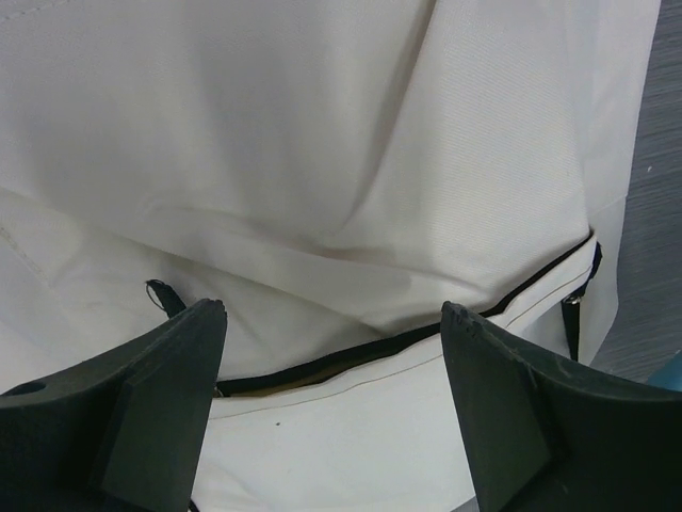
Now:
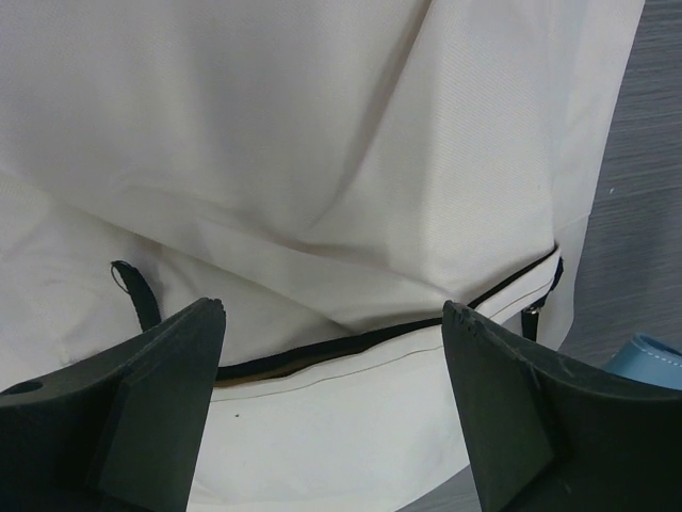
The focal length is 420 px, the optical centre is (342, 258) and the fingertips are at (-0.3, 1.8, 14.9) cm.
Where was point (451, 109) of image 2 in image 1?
[465, 101]
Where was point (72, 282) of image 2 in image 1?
[112, 301]
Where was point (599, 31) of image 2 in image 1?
[620, 4]
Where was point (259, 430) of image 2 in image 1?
[300, 437]
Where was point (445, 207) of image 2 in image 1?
[469, 201]
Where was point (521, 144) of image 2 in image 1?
[545, 130]
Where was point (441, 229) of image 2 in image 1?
[467, 224]
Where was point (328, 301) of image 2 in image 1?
[358, 304]
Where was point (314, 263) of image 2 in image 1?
[342, 267]
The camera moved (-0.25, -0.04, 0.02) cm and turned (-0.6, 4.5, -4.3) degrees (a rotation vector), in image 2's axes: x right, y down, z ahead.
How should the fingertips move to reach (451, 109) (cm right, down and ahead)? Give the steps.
In image 1: (465, 101)
Lens distortion: small
Corrected for the turn = (465, 101) rotated by (0.6, -4.5, 4.3) degrees = (442, 108)
Parallax in x = 442 - 451 = -9 px, too small to triangulate
Depth ≈ 15.1 cm
Right of the camera = (x - centre x) · depth / focal length = (451 - 342) · 15.1 / 420 = 3.9 cm
Down from the camera = (y - centre y) · depth / focal length = (109 - 258) · 15.1 / 420 = -5.4 cm
Offset = (right, down, depth) - fingertips = (3.9, -5.4, 15.1) - (-0.3, 1.8, 14.9) = (4.2, -7.2, 0.2) cm
Is that point where the fingertips would close? no
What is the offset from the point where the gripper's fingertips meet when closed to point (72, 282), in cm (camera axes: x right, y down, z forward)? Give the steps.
In image 1: (112, 301)
Lens distortion: small
Corrected for the turn = (112, 301) rotated by (0.6, -4.5, 4.3) degrees = (65, 279)
Parallax in x = 65 - 72 = -7 px, too small to triangulate
Depth ≈ 15.3 cm
Right of the camera = (x - centre x) · depth / focal length = (72 - 342) · 15.3 / 420 = -9.8 cm
Down from the camera = (y - centre y) · depth / focal length = (282 - 258) · 15.3 / 420 = 0.9 cm
Offset = (right, down, depth) - fingertips = (-9.8, 0.9, 15.3) - (-0.3, 1.8, 14.9) = (-9.5, -0.9, 0.4) cm
Is that point where the fingertips would close? no
